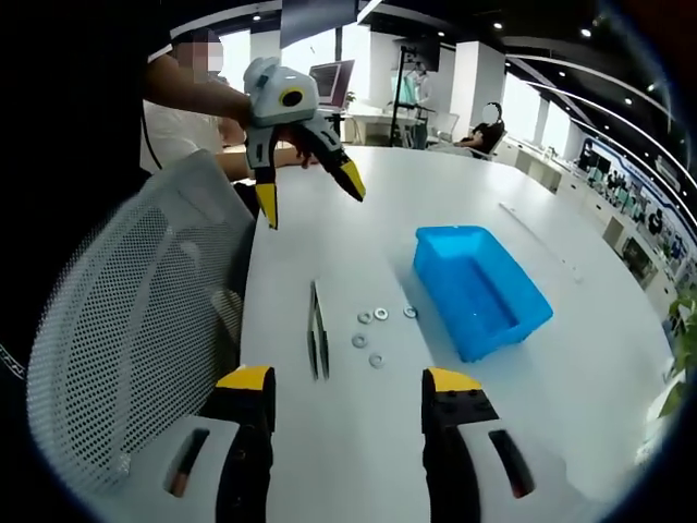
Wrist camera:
Query: Distance to the desk near [327, 447] exceeds distance to the spot at [233, 385] by how much?
Result: Approx. 2.3 in
Query: The spot at [486, 205] is how far from the camera?
Result: Approx. 18.9 in
Query: Less than 30 in from the camera: is that where the spot at [401, 104] is?
Result: No
Query: So how far away from us is the spot at [457, 353] in this picture?
Result: Approx. 8.1 in
Query: Which is nearer to us in this shot, the spot at [487, 289] or the spot at [192, 315]?
Result: The spot at [192, 315]
Query: What's the distance from my viewpoint to the spot at [282, 253]?
Result: Approx. 12.1 in
